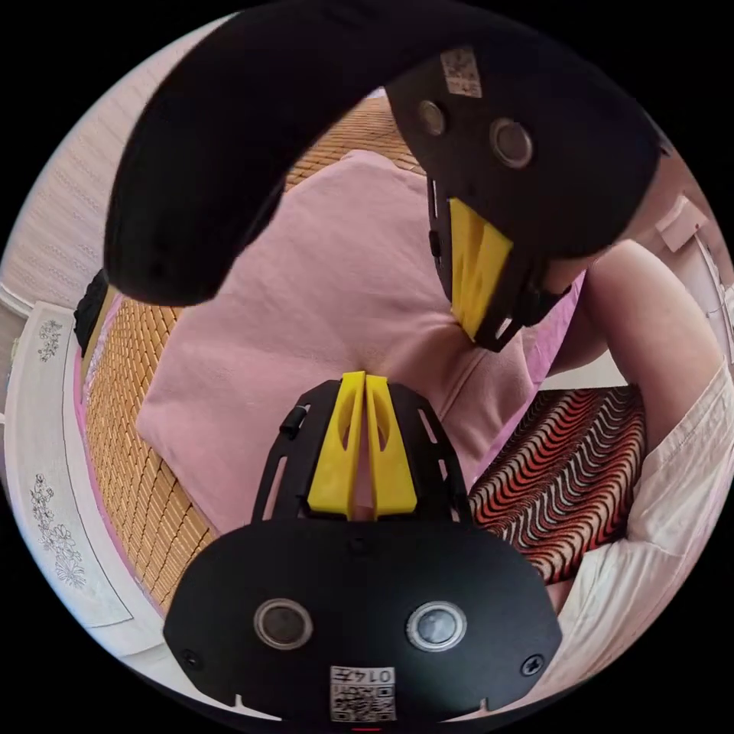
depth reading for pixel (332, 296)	171 millimetres
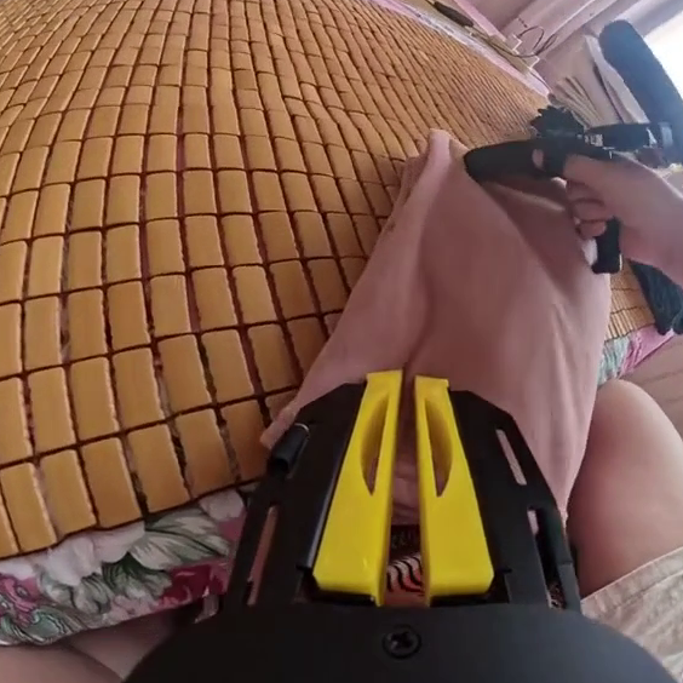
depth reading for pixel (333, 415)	101 millimetres
